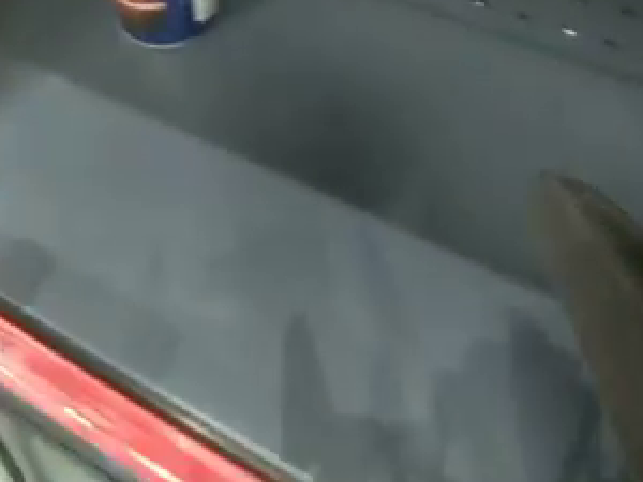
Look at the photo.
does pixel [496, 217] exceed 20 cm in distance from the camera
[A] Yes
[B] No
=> A
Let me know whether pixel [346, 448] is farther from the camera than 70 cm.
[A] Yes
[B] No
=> B
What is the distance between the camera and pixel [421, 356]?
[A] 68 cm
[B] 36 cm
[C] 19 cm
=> B
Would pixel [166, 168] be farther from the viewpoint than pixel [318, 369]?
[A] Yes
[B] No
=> A
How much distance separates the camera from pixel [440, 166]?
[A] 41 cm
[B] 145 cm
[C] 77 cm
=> A
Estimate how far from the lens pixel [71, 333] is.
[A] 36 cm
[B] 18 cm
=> A
